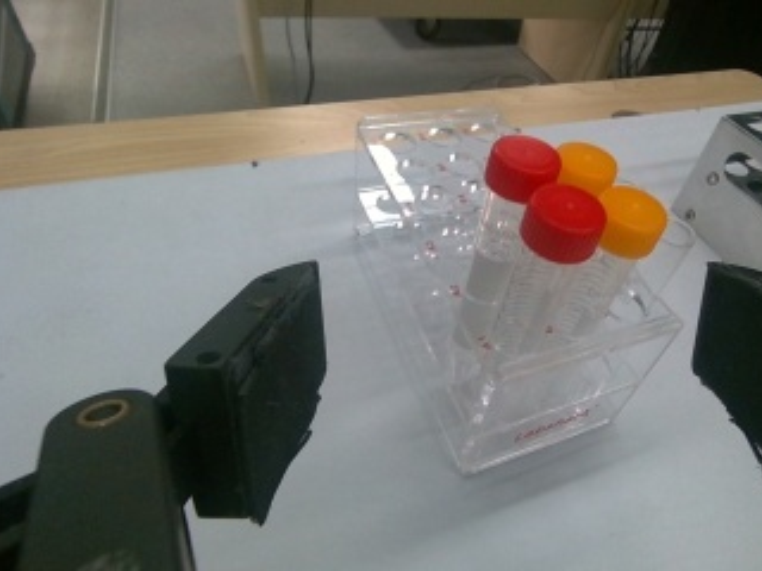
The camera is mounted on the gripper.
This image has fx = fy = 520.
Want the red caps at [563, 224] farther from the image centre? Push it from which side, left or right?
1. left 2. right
1
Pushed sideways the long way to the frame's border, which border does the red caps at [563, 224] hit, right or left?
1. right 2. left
2
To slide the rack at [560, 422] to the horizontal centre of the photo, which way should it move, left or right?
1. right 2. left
2
